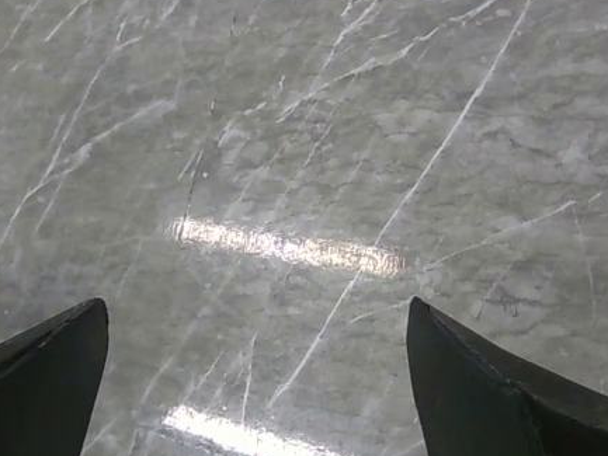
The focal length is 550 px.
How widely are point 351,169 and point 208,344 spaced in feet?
0.513

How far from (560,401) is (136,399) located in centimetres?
36.1

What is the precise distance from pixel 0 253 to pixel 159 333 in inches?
7.05

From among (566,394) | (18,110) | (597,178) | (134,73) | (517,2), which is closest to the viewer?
(566,394)

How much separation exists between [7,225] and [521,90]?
0.418m

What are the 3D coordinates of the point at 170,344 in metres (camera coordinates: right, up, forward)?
(-0.096, -0.084, 0.391)

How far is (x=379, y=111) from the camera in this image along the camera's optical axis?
38.1cm

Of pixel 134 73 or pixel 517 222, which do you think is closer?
pixel 517 222

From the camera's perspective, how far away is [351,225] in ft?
1.212

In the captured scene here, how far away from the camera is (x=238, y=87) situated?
0.422 m

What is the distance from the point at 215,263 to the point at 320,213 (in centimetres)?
8.4

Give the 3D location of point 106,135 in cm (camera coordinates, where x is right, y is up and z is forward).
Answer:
(-16.5, 7.7, 45.3)

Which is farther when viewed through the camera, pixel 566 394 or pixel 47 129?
pixel 47 129

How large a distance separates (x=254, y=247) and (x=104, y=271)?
0.420 ft

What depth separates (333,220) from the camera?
37.4 cm

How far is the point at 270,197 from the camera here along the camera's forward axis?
392 millimetres

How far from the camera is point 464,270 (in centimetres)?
34.0

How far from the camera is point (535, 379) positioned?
0.092 meters

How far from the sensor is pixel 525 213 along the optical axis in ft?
1.105

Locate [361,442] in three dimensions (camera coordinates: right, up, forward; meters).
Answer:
(0.035, -0.131, 0.335)

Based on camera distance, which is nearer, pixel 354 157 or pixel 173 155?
pixel 354 157

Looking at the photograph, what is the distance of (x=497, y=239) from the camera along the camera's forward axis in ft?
1.110

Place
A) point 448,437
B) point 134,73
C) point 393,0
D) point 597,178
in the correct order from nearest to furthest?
point 448,437, point 597,178, point 393,0, point 134,73
